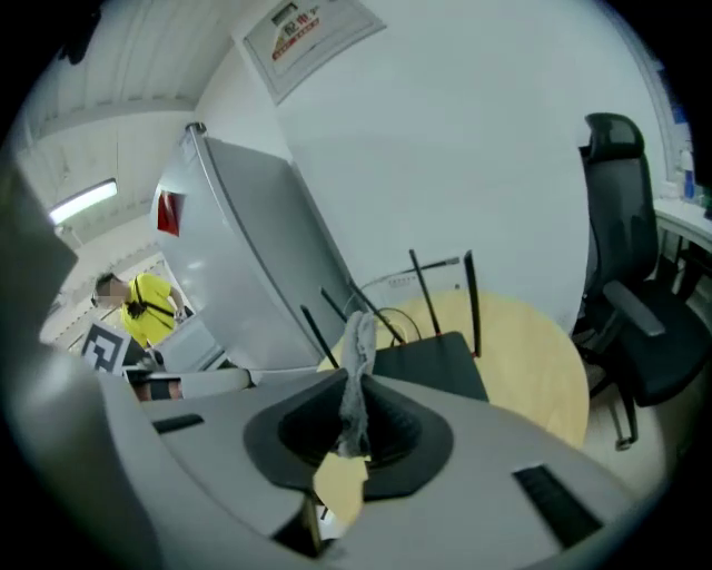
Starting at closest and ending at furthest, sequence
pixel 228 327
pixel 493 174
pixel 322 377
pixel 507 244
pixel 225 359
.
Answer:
pixel 322 377 → pixel 493 174 → pixel 507 244 → pixel 228 327 → pixel 225 359

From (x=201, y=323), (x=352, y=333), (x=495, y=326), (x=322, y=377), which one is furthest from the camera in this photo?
(x=201, y=323)

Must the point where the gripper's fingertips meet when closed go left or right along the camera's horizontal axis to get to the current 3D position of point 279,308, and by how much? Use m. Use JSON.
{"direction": "left", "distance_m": 0.210}

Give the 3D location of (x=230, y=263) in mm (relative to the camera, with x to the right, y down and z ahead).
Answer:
(-361, -58, 418)

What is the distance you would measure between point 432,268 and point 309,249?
50.9 cm

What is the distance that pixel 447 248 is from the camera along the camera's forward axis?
0.503 metres

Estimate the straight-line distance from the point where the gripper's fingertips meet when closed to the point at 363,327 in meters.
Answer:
0.030

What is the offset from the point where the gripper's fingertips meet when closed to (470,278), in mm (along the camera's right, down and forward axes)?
(167, -59, 101)

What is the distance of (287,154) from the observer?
695 millimetres

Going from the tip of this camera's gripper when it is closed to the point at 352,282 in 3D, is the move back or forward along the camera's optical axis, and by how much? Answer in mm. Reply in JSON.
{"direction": "forward", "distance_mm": 232}

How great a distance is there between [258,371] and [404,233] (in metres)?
0.831

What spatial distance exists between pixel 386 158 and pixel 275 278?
0.499 metres

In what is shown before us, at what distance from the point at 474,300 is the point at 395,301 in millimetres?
445

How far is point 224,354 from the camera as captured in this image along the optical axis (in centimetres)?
73.6

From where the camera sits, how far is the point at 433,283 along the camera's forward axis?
0.547 m

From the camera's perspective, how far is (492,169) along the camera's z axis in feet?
1.117

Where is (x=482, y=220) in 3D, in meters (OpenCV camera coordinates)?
(0.384, -0.189, 0.420)

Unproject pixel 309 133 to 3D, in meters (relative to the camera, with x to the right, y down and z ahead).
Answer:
(-0.162, -0.533, 0.465)

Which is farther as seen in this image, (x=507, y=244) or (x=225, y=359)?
(x=225, y=359)

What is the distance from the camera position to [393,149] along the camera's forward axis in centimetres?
41.9

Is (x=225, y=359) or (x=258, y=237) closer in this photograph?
(x=258, y=237)

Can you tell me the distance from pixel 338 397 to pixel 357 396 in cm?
1.3

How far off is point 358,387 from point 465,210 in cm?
54.6

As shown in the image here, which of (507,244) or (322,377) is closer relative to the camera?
(322,377)

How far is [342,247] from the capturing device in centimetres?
65.1

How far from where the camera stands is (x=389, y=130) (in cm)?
39.2

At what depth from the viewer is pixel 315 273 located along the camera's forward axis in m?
0.705
